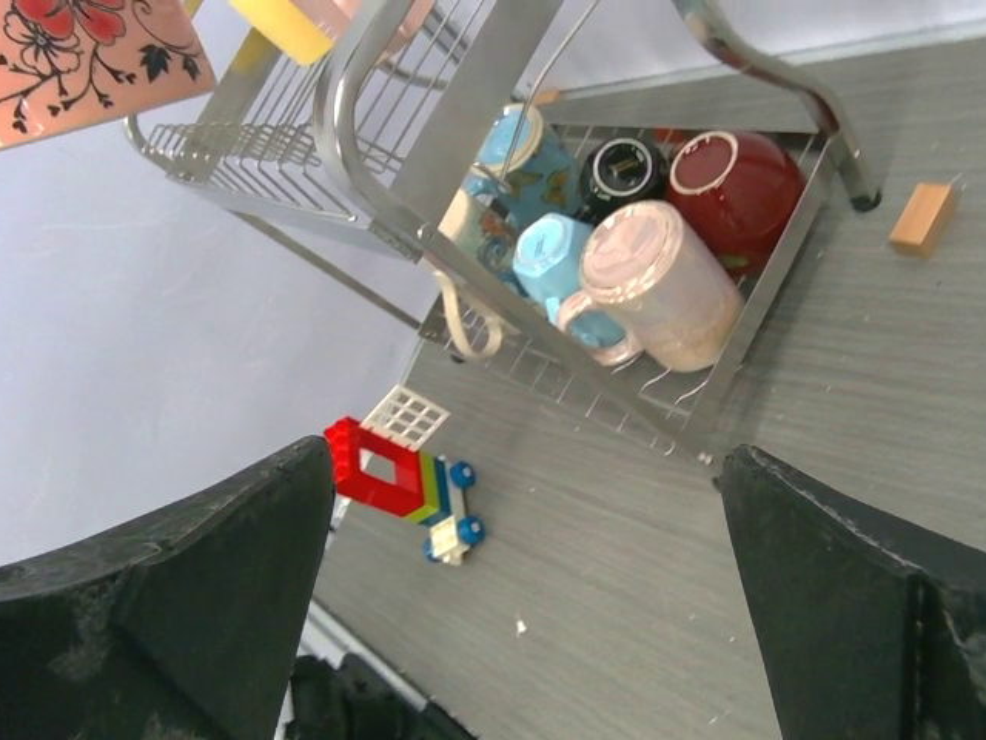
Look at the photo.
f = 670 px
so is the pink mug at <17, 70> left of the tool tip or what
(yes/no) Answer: Yes.
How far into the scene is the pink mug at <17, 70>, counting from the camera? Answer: 17.6 centimeters.
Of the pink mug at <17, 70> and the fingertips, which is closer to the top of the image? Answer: The pink mug at <17, 70>.
